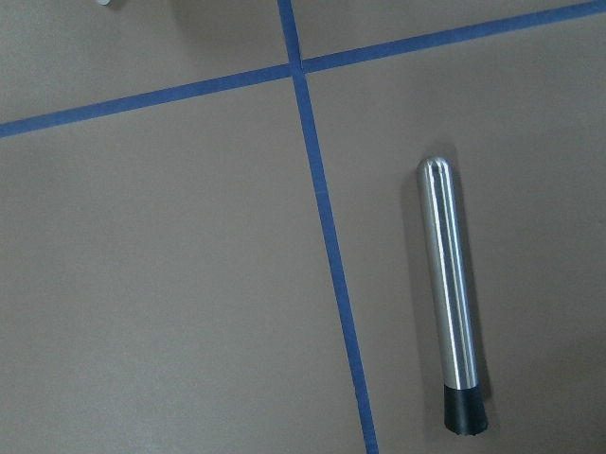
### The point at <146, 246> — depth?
34 centimetres

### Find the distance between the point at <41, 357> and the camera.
35 centimetres

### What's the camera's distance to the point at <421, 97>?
33 centimetres

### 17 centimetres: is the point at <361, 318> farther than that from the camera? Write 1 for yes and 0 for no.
1

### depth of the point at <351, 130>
33 centimetres

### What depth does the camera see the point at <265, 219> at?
34 centimetres

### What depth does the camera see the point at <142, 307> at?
35 centimetres

